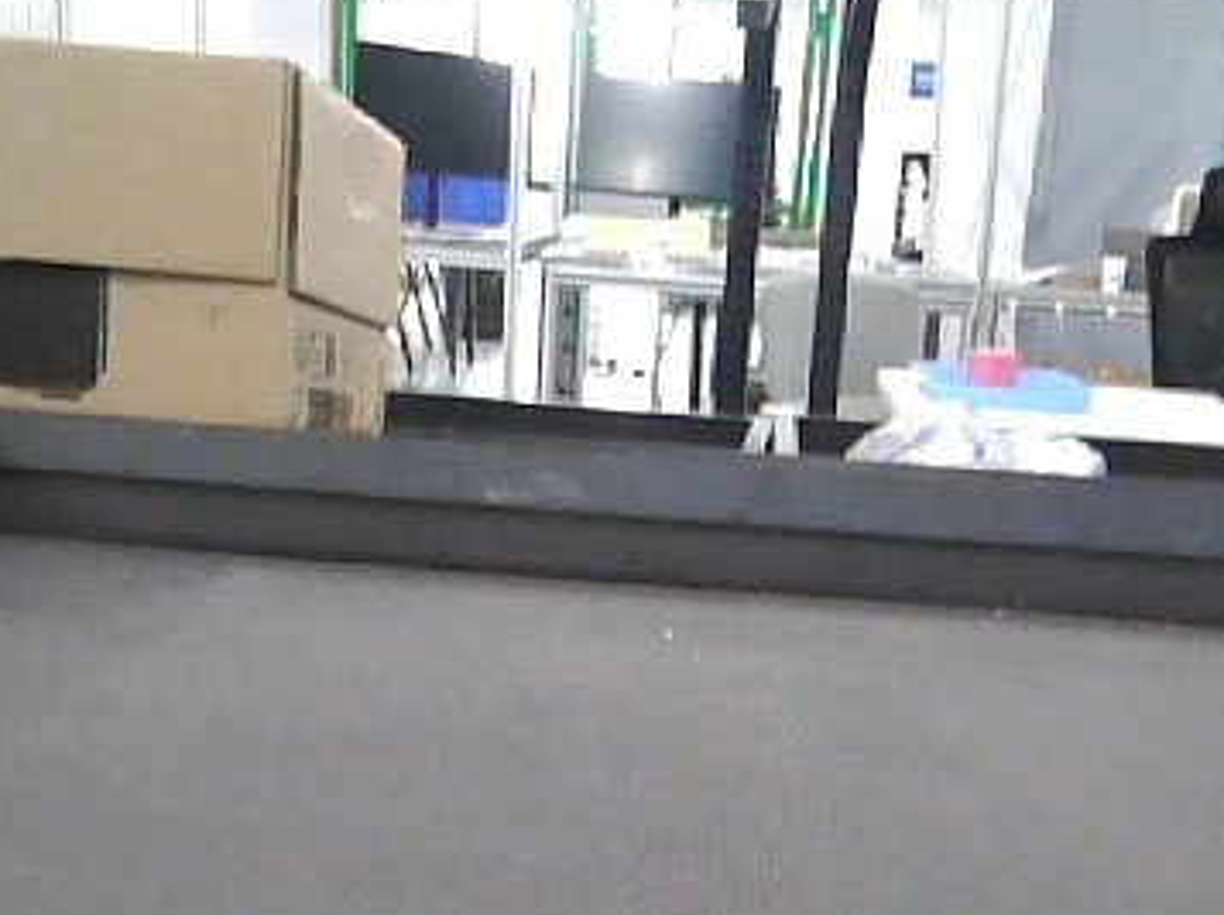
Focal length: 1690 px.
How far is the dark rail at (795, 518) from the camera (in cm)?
100.9
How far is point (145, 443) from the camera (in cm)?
99.4
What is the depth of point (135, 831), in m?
0.61
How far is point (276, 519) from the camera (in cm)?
100.6
